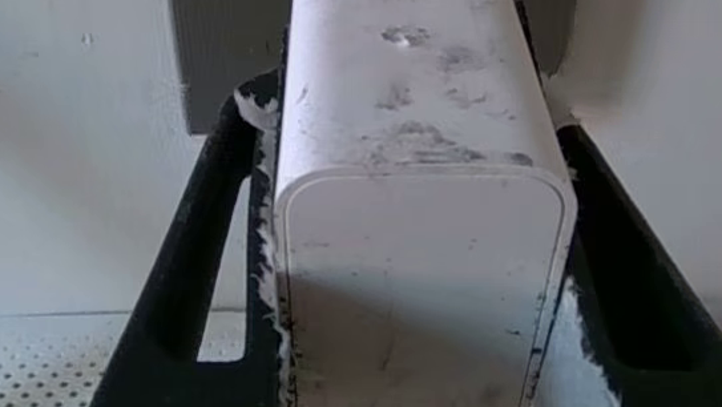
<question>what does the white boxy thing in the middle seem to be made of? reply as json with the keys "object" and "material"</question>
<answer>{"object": "white boxy thing", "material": "plastic"}</answer>
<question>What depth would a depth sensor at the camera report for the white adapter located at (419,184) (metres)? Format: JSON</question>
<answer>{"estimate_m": 0.086}</answer>
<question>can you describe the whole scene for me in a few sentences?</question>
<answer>a scuffed white boxy object with rounded corners, which looks like a power adapter, sits between two black gripper fingers. behind it there's a dark grey panel against a pale surface. a light surface dotted with small holes shows in the lower left corner.</answer>
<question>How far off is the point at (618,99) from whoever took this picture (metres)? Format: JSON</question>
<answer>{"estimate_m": 0.211}</answer>
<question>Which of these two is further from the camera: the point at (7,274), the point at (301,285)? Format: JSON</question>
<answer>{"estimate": "point at (7,274)"}</answer>
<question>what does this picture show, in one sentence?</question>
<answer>a close-up of black gripper fingers on either side of a smudged white block, possibly a power adapter, in front of a dark grey panel.</answer>
